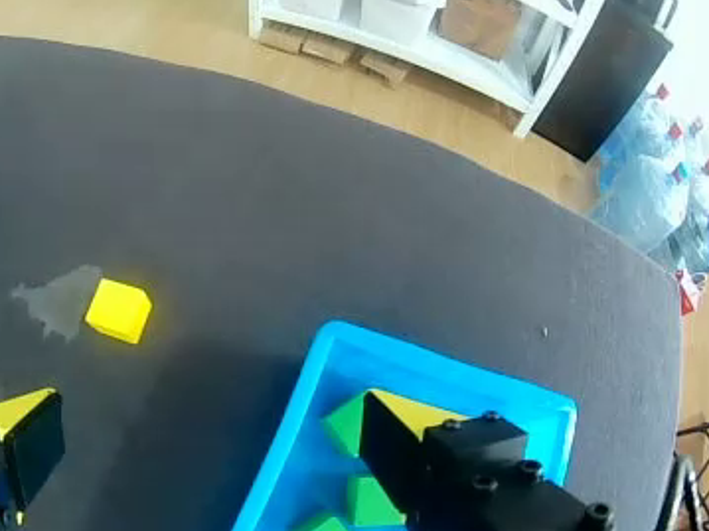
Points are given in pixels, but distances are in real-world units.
The spot at 455,32 to the spot at 18,68, how far?
Answer:
About 139.8 centimeters
distance camera the spot at 354,247
Answer:
About 30.7 centimeters
Can you tell if the spot at 455,32 is more than 60 centimeters away from the camera? Reply YES or NO.
Answer:
YES
distance from camera to the spot at 469,36?
Answer:
About 131.9 centimeters
